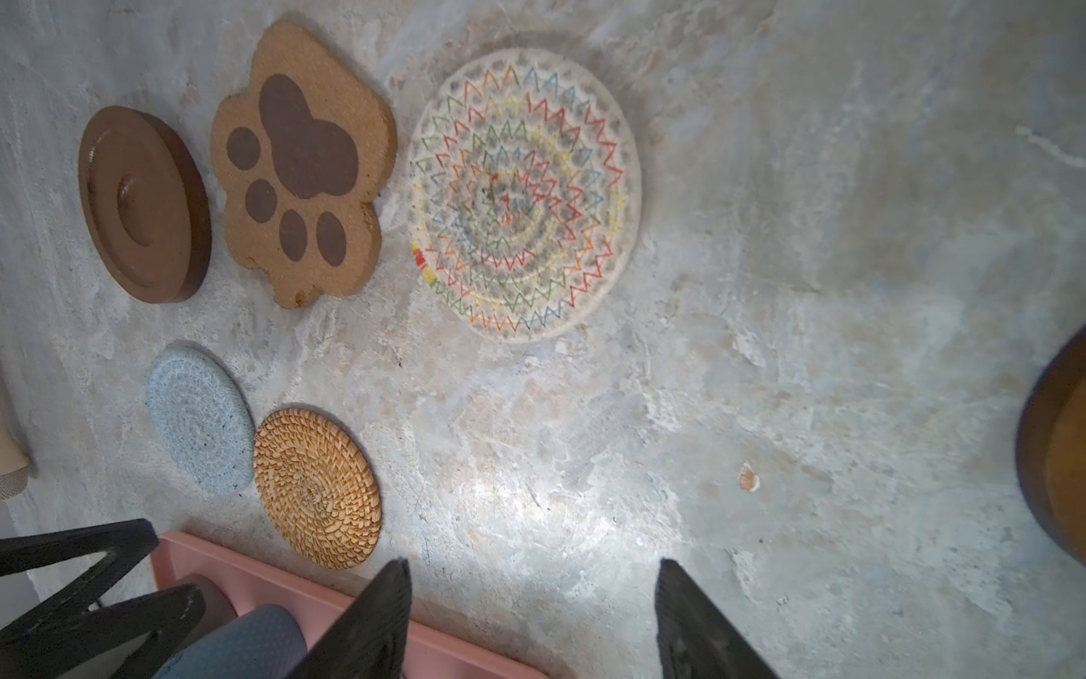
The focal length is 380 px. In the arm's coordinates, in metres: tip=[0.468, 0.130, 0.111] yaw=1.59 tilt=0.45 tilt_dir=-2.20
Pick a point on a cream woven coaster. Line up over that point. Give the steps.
Cream woven coaster: at (311, 470)
Spot straight below the gripper: (590, 441)
Gap right in the picture ≈ -0.177 m
Gap up in the picture ≈ -0.042 m
Picture right, in the arm's axes = (cos(yaw), sin(yaw)) = (cos(1.59), sin(1.59)) = (-0.019, 1.000)
Picture up, in the arm's axes = (-sin(yaw), cos(yaw)) = (-1.000, -0.019)
Move = gap right × picture right + gap up × picture up = -0.177 × (-0.019, 1.000) + (-0.042) × (-1.000, -0.019) = (0.045, -0.176) m
Goal = tip + move = (0.468, 0.130) + (0.045, -0.176) = (0.513, -0.046) m
Length of the move = √(0.045² + (-0.176)²) = 0.182 m
Lined up before moving (within 0.02 m)? 0.182 ≥ 0.02, so no
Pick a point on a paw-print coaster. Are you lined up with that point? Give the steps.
Paw-print coaster: at (303, 135)
Spot straight below the gripper: (590, 441)
Gap right in the picture ≈ -0.145 m
Gap up in the picture ≈ 0.135 m
Picture right, in the arm's axes = (cos(yaw), sin(yaw)) = (cos(1.59), sin(1.59)) = (-0.019, 1.000)
Picture up, in the arm's axes = (-sin(yaw), cos(yaw)) = (-1.000, -0.019)
Move = gap right × picture right + gap up × picture up = -0.145 × (-0.019, 1.000) + 0.135 × (-1.000, -0.019) = (-0.132, -0.148) m
Goal = tip + move = (0.468, 0.130) + (-0.132, -0.148) = (0.336, -0.018) m
Length of the move = √((-0.132)² + (-0.148)²) = 0.198 m
Lined up (within 0.02 m)? 0.198 ≥ 0.02, so no
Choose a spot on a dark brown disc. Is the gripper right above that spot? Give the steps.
Dark brown disc: at (141, 185)
Spot straight below the gripper: (590, 441)
Gap right in the picture ≈ -0.280 m
Gap up in the picture ≈ 0.124 m
Picture right, in the arm's axes = (cos(yaw), sin(yaw)) = (cos(1.59), sin(1.59)) = (-0.019, 1.000)
Picture up, in the arm's axes = (-sin(yaw), cos(yaw)) = (-1.000, -0.019)
Move = gap right × picture right + gap up × picture up = -0.280 × (-0.019, 1.000) + 0.124 × (-1.000, -0.019) = (-0.119, -0.282) m
Goal = tip + move = (0.468, 0.130) + (-0.119, -0.282) = (0.349, -0.152) m
Length of the move = √((-0.119)² + (-0.282)²) = 0.306 m
Lined up (within 0.02 m)? 0.306 ≥ 0.02, so no
